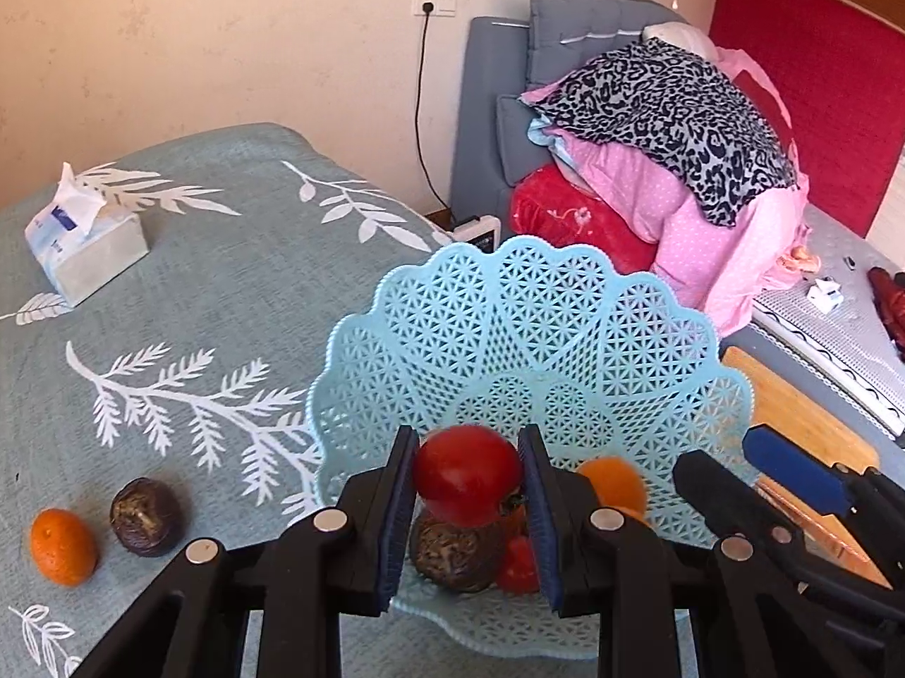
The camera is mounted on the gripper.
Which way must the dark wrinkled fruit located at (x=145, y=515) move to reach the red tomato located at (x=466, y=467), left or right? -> right
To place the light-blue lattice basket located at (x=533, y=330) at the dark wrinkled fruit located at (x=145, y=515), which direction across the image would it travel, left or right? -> left
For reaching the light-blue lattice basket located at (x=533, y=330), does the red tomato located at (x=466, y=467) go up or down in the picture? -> up
